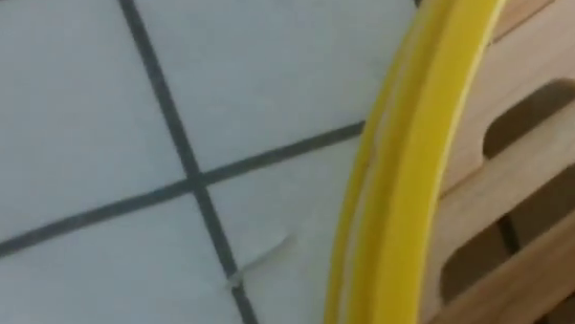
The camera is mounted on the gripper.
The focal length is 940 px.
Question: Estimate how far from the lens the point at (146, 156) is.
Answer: It's roughly 0.168 m from the lens.

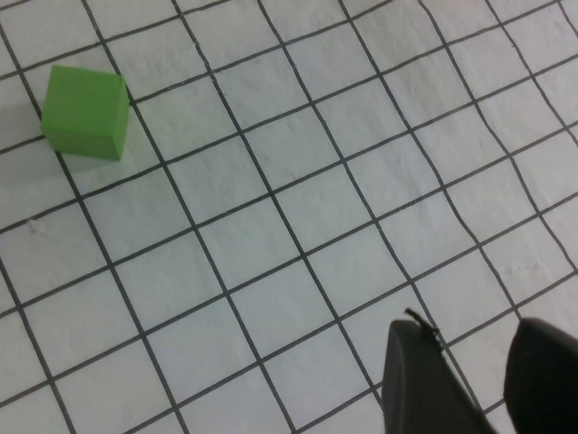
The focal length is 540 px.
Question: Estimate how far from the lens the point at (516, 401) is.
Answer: It's roughly 0.115 m from the lens.

